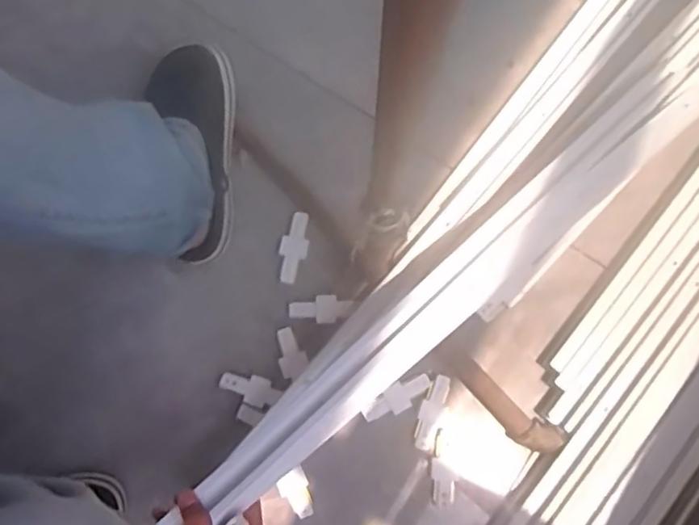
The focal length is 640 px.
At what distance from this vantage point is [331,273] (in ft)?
2.63

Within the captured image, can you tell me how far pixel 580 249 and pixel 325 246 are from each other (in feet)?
1.10

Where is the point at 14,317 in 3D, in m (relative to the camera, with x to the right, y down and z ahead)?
(-0.420, 0.068, 0.806)

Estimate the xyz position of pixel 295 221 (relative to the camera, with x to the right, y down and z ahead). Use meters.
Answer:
(-0.067, -0.051, 0.808)

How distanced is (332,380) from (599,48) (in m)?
0.59

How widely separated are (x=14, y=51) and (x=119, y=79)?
151mm

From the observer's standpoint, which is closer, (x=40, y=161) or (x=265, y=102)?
(x=40, y=161)

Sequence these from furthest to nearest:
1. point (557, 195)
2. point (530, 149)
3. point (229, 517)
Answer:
1. point (530, 149)
2. point (557, 195)
3. point (229, 517)

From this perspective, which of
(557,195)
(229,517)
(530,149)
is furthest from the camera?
(530,149)

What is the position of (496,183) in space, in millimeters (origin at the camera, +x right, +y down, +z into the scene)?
(186, -100, 815)

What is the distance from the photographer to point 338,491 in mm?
774

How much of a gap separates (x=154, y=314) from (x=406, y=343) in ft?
1.14

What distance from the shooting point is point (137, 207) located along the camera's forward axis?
632 mm

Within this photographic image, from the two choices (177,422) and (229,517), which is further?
(177,422)

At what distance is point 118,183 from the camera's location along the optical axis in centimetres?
61.9

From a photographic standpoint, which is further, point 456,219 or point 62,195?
point 456,219

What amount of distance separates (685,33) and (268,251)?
636 millimetres

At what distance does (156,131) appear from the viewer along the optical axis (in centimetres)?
68.5

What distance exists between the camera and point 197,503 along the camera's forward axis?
53.3cm

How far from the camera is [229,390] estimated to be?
777 millimetres

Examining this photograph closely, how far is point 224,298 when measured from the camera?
2.639 feet

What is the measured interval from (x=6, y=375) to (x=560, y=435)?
689 millimetres

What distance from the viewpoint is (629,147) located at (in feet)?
2.63
